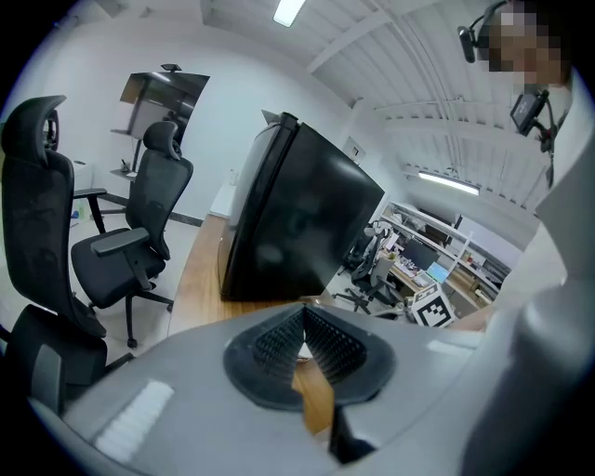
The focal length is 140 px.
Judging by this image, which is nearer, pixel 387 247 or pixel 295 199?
pixel 295 199

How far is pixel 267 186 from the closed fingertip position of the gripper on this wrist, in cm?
22.3

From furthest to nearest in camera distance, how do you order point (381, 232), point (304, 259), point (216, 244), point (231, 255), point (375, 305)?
point (375, 305)
point (381, 232)
point (216, 244)
point (304, 259)
point (231, 255)

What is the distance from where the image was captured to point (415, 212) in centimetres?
281.0

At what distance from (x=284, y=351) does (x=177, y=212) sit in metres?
2.34

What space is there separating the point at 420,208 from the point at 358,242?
3.02 meters

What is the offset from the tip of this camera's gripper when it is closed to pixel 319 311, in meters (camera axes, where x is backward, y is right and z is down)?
(0.015, 0.006, 0.002)

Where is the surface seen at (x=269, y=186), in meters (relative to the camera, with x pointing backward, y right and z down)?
(-0.260, -0.059, -0.096)

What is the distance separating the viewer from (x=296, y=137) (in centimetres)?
23.1

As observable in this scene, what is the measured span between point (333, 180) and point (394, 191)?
3.75 meters

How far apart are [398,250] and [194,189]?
3.56 m

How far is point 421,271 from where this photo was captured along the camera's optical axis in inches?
75.15

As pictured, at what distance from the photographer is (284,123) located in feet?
0.71

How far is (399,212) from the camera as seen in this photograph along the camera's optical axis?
3.20 m

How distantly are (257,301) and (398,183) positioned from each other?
4023 millimetres

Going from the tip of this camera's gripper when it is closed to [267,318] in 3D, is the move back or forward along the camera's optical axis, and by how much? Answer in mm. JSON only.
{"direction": "back", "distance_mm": 29}

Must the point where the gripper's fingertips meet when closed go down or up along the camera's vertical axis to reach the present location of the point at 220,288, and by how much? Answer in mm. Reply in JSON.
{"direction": "down", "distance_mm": 95}

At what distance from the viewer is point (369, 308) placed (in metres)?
1.98

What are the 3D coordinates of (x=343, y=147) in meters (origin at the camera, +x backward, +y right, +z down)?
(-1.907, 0.675, -1.371)

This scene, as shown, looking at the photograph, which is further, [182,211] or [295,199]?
[182,211]

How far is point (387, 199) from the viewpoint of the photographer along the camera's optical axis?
121.32 inches

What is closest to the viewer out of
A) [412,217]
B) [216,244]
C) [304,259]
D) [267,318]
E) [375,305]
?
[267,318]

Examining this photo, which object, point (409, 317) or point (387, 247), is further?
point (387, 247)

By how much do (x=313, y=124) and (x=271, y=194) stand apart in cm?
211.0

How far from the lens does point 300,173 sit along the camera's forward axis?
0.27 metres

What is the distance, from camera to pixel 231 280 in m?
0.34

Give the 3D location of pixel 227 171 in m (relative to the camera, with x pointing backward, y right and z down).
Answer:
(-1.635, -0.948, -0.851)
